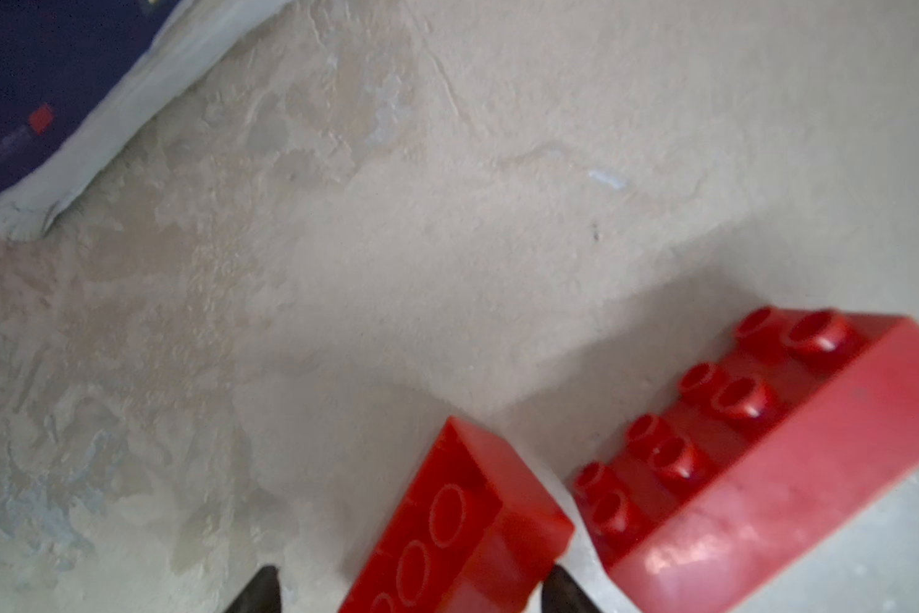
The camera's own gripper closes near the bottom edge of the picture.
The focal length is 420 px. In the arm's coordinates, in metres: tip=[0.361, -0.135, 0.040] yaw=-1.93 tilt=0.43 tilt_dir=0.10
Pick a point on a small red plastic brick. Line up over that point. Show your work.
Small red plastic brick: pixel (456, 566)
Where the gripper would land: (405, 585)
Offset right in the picture ≈ 0.012 m
Offset up in the picture ≈ 0.009 m
Picture right, in the arm's axes = (cos(yaw), sin(yaw)) = (cos(-1.93), sin(-1.93)) = (-0.352, -0.936)
Picture up, in the arm's axes = (-sin(yaw), cos(yaw)) = (0.936, -0.352)
Move = offset right × picture right + offset up × picture up = 0.012 × (-0.352, -0.936) + 0.009 × (0.936, -0.352) = (0.004, -0.014) m
New position = tip + move = (0.361, -0.135) + (0.004, -0.014) = (0.365, -0.149) m
Distance to move = √(0.004² + (-0.014)²) = 0.015 m
Lined up before moving (within 0.02 m)? 0.015 < 0.02, so yes
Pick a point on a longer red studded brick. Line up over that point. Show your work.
Longer red studded brick: pixel (789, 462)
Where the gripper would land: (405, 585)
Offset right in the picture ≈ 0.070 m
Offset up in the picture ≈ 0.033 m
Picture right, in the arm's axes = (cos(yaw), sin(yaw)) = (cos(-1.93), sin(-1.93)) = (-0.352, -0.936)
Picture up, in the arm's axes = (-sin(yaw), cos(yaw)) = (0.936, -0.352)
Move = offset right × picture right + offset up × picture up = 0.070 × (-0.352, -0.936) + 0.033 × (0.936, -0.352) = (0.006, -0.077) m
New position = tip + move = (0.361, -0.135) + (0.006, -0.077) = (0.367, -0.212) m
Distance to move = √(0.006² + (-0.077)²) = 0.077 m
Lined up before moving (within 0.02 m)? 0.077 ≥ 0.02, so no
